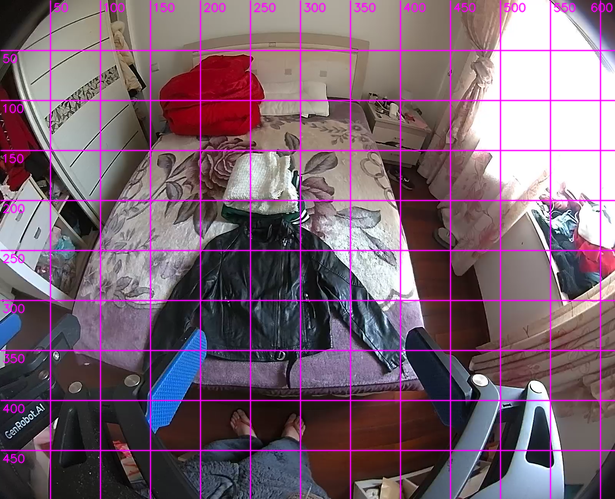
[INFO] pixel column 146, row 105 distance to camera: 802 millimetres
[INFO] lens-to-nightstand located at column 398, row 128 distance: 900 millimetres
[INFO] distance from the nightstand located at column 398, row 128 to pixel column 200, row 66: 850 millimetres
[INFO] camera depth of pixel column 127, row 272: 437 millimetres
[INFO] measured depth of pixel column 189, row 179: 603 millimetres
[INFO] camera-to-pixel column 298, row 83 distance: 829 millimetres
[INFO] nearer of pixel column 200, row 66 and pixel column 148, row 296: pixel column 148, row 296
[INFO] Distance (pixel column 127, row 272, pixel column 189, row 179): 314 millimetres
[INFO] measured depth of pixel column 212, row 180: 602 millimetres
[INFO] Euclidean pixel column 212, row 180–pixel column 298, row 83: 607 millimetres
